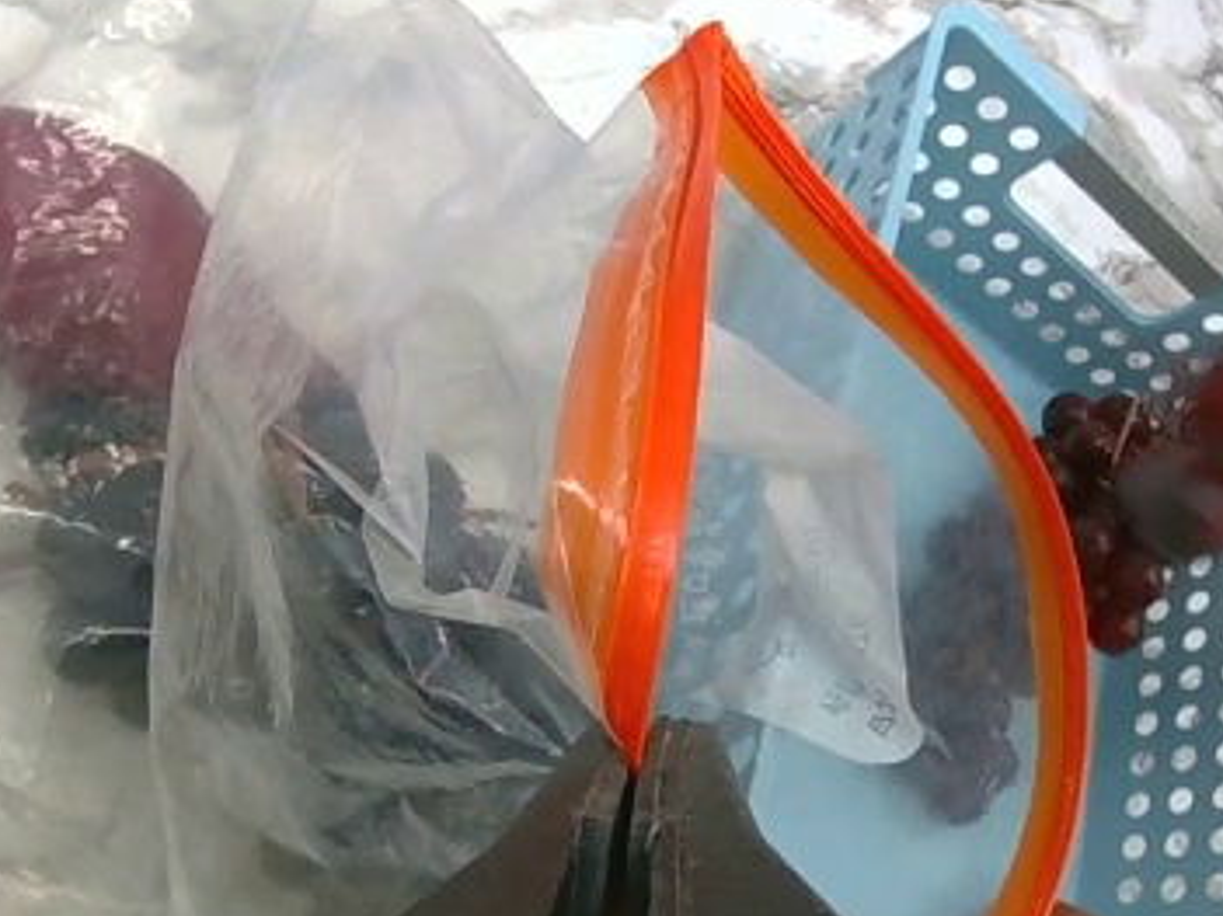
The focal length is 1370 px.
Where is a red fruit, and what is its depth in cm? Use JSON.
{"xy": [64, 235], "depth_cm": 24.4}
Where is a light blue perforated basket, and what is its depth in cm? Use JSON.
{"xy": [1203, 799], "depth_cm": 44.6}
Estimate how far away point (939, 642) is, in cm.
42.7
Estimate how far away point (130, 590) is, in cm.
25.4
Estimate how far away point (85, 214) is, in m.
0.246
